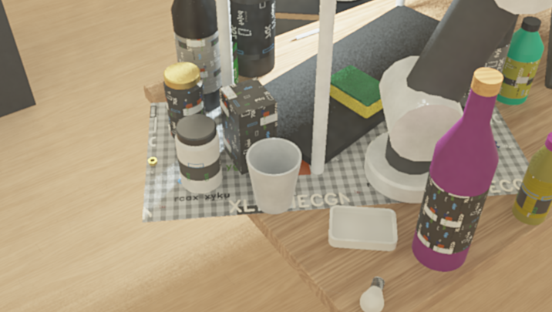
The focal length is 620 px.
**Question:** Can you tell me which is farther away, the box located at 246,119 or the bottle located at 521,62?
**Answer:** The bottle is the farther one.

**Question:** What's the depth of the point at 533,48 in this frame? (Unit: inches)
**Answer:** Close to 41.0 inches.

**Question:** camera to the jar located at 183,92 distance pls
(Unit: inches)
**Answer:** The jar located at 183,92 sits about 38.0 inches away.

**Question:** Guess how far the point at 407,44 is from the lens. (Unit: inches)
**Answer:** Roughly 48.6 inches from the viewpoint.

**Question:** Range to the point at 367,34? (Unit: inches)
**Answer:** It's roughly 49.6 inches from the lens.

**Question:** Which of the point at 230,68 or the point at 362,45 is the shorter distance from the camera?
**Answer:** The point at 230,68 is nearer the lens.

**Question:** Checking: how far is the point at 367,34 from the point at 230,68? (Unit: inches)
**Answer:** About 14.2 inches.

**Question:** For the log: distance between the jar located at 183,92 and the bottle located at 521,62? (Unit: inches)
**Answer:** Close to 22.5 inches.

